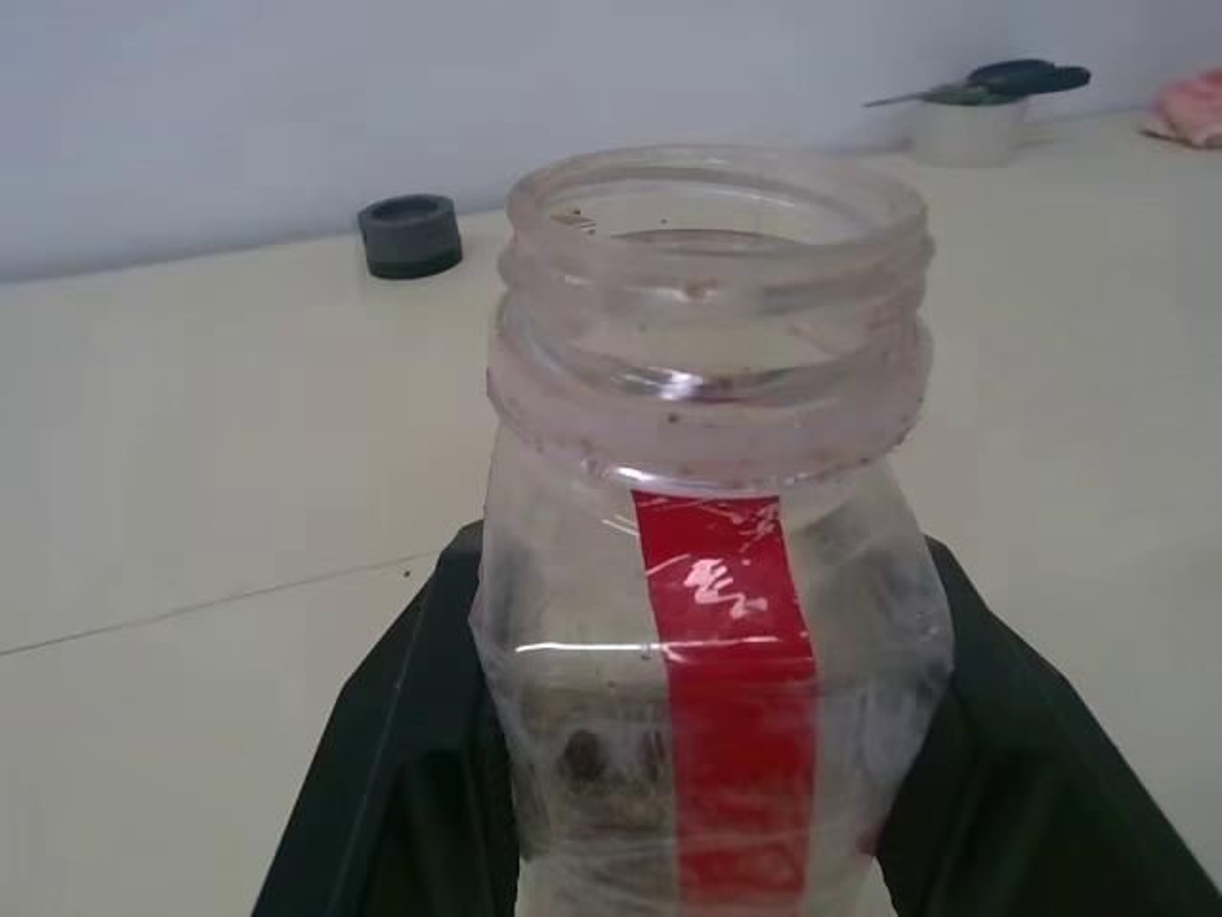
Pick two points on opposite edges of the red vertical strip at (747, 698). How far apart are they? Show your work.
True size ~ 1.1 cm
Edge pixels: (670, 708), (814, 691)
Apparent size = sqrt((814 - 670)**2 + (708 - 691)**2) = 145 px
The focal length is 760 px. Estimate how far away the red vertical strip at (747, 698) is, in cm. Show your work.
Depth = focal length * true size / apparent size = 760 * 1.1 / 145 = 5.8 cm
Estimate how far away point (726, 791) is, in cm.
6.1
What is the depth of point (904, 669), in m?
0.062
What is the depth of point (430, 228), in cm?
47.0
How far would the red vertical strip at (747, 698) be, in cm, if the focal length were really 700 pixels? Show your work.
Depth = focal length * true size / apparent size = 700 * 1.1 / 145 = 5.3 cm
